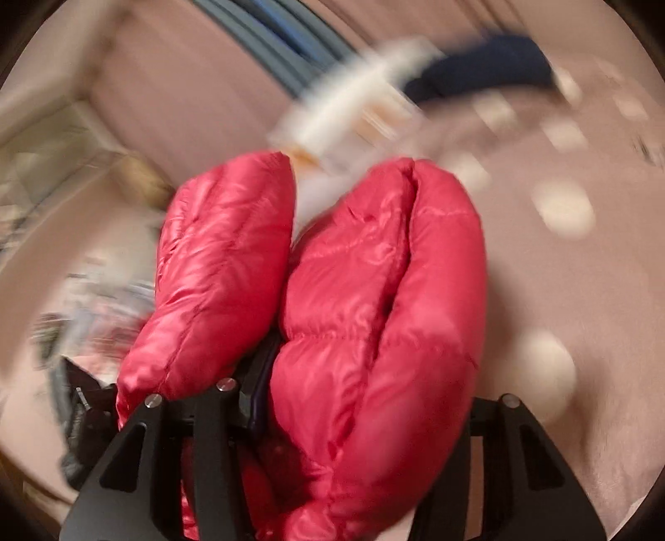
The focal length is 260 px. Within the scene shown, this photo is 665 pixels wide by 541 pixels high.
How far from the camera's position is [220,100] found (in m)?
0.965

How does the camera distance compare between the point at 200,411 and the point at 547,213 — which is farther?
the point at 547,213

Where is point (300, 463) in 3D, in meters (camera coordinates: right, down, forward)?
(-0.010, 0.059, 0.062)

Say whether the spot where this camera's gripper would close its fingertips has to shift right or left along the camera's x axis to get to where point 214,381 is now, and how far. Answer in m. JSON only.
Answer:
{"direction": "left", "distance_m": 0.045}

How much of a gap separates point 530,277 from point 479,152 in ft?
0.735

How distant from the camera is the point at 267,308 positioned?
0.317 ft

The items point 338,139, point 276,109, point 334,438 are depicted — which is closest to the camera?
point 334,438

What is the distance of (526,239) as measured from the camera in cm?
17.6

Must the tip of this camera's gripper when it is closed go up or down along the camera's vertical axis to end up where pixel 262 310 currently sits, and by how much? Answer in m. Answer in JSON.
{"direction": "up", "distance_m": 0.022}

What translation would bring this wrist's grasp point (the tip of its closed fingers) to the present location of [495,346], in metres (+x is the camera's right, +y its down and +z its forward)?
(0.115, 0.017, 0.021)

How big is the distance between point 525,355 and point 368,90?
558 millimetres

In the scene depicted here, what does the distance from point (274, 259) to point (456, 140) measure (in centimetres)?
35.5

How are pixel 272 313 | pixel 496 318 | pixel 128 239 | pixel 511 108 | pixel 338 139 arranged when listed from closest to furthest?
pixel 272 313
pixel 496 318
pixel 511 108
pixel 338 139
pixel 128 239

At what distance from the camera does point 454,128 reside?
1.009 ft

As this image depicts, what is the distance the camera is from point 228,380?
0.077 meters

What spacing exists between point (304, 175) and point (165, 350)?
0.518 m

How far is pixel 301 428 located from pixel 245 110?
4.369ft

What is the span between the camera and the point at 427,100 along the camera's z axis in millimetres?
349

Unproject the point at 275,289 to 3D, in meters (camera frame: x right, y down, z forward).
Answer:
(-0.023, 0.007, 0.101)

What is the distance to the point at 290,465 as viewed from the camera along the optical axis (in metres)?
0.064

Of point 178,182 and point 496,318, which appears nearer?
point 496,318

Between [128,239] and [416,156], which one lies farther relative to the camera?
[128,239]

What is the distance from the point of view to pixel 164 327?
7.7 cm

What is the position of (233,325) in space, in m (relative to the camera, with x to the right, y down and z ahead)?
(-0.036, 0.019, 0.086)

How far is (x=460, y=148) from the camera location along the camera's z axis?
319 mm

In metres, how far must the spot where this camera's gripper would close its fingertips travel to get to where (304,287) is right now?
0.048

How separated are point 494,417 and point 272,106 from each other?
1299 mm
